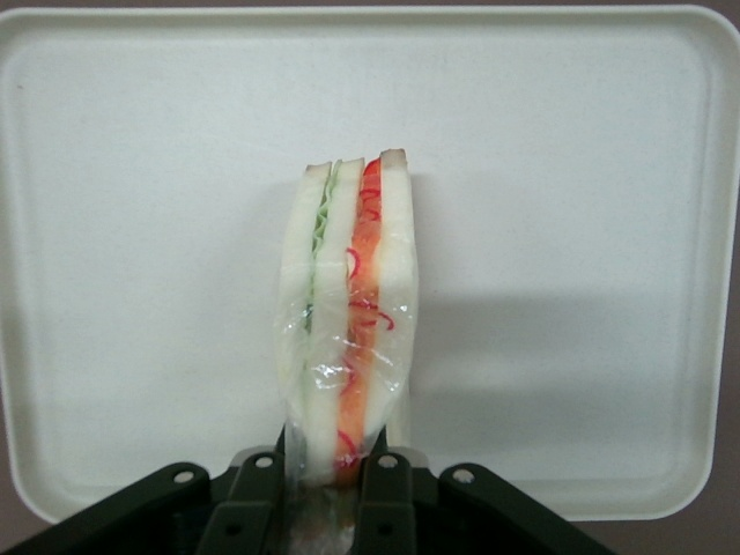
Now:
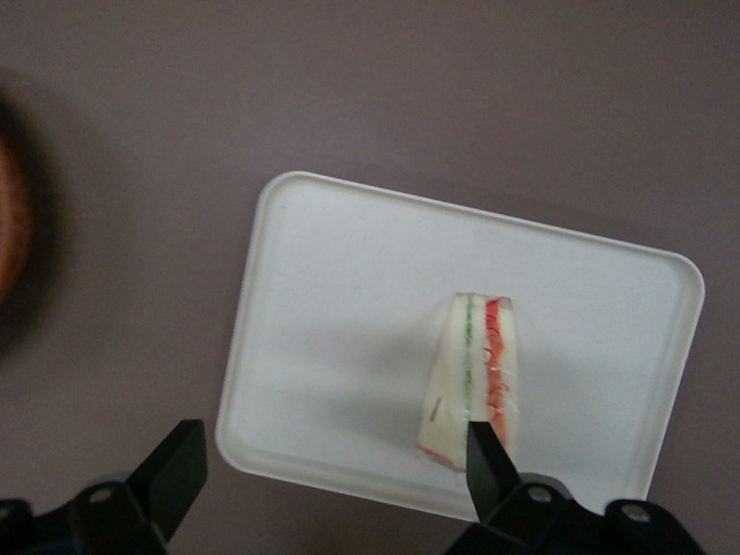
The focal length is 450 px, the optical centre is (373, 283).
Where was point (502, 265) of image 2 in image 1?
[403, 100]
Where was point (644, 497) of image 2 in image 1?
[709, 422]
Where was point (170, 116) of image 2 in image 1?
out of view
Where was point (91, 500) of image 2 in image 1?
on the gripper
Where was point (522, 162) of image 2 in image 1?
out of view
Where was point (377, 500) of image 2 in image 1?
hidden
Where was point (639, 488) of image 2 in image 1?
[699, 410]
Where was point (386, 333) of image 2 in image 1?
[245, 257]
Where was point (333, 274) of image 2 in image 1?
[134, 181]
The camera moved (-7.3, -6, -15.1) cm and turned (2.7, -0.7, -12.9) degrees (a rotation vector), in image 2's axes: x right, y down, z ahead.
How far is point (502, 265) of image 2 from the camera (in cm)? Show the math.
Same point in image 1: (403, 100)
Lens distortion: small
Corrected for the turn = (403, 100) rotated by (-2.7, 0.7, 12.9) degrees = (445, 136)
Shift in y = 136 - 265 = -129 px
Pixels from centre = 136 - 283 = -147 px
Depth = (focal length * move down - pixels from centre * move ahead) / shift = (450 * (-6) - (-147) * (-15.1)) / (-129) = (-2700 - 2219.7) / (-129) = -4919.7 / (-129) = 38.1 cm
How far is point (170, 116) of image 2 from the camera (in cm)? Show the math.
Same point in image 1: out of view, so can't triangulate
Estimated depth: about 37.8 cm
